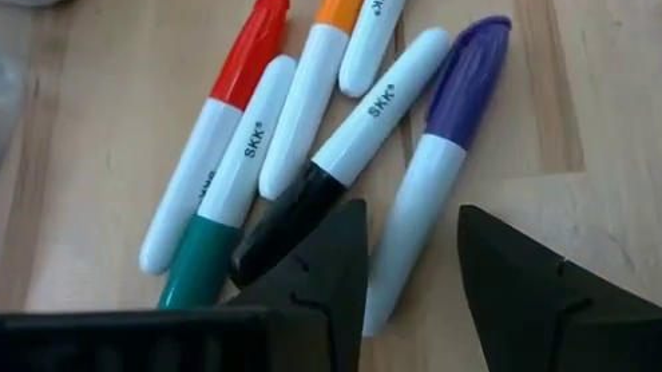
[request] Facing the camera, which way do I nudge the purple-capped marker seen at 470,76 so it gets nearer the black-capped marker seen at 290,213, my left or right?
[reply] right
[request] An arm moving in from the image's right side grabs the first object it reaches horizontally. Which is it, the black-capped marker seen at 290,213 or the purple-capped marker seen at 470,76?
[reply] the purple-capped marker
